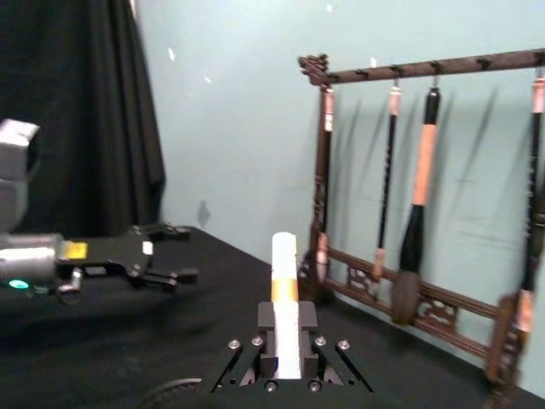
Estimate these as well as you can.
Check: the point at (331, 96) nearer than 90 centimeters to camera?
Yes
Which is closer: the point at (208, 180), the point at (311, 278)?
point at (311, 278)
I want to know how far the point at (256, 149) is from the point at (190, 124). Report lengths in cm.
27.2
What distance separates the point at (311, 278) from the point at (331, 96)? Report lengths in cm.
25.1
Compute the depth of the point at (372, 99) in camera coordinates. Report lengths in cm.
45.2
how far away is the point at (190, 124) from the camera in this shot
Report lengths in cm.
85.2
